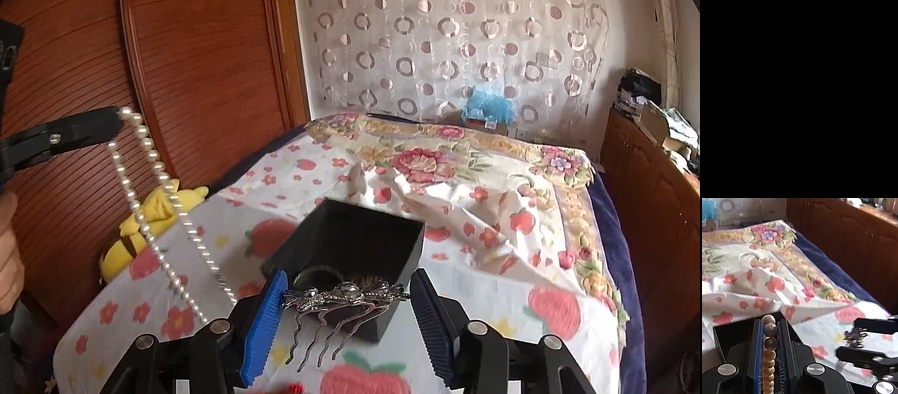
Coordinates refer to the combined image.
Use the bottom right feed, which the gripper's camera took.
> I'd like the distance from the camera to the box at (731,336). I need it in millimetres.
371 mm.
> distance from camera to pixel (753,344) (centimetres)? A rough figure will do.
10 cm.
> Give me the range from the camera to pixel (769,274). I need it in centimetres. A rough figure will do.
88 cm.
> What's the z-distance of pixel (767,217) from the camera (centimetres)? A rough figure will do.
220 cm.
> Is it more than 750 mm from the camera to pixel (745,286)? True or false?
True.
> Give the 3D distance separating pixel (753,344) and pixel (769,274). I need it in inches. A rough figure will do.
31 in.
